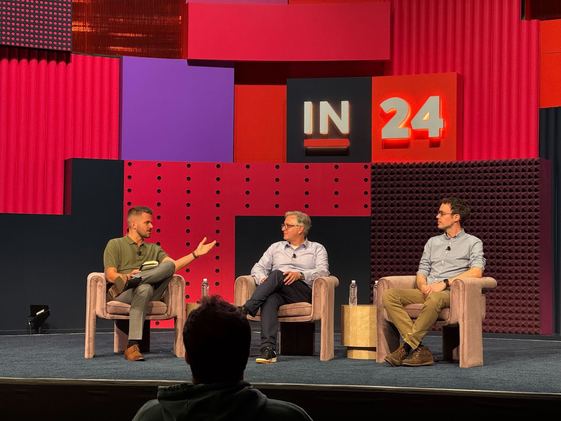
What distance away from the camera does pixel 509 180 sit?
691 cm

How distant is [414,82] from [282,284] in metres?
3.29

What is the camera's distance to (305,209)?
742cm

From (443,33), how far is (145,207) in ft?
12.9

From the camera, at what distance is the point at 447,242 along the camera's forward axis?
5.17m

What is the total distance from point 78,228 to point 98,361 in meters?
2.32

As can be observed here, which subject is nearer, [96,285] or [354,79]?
[96,285]

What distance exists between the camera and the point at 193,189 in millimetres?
7379

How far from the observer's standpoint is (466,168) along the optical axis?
23.2 feet

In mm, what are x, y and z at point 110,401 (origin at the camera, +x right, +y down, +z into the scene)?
(-696, 784, 3027)

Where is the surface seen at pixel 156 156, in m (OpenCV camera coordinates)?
(-1.30, -0.57, 7.73)

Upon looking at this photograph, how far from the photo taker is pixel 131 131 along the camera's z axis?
25.2ft

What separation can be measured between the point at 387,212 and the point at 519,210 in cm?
125

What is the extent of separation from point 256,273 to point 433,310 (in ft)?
4.61

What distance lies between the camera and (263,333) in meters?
5.01

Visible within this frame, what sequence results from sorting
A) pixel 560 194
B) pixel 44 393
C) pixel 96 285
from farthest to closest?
pixel 560 194, pixel 96 285, pixel 44 393

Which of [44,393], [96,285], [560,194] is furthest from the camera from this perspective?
[560,194]

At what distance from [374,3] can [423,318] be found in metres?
4.12

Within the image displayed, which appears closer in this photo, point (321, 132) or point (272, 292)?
point (272, 292)

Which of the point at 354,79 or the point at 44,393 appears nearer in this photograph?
the point at 44,393

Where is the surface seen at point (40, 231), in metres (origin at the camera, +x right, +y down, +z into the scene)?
(-2.23, 0.19, 6.87)

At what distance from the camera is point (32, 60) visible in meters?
7.43

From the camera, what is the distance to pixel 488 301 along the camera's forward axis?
22.7 feet
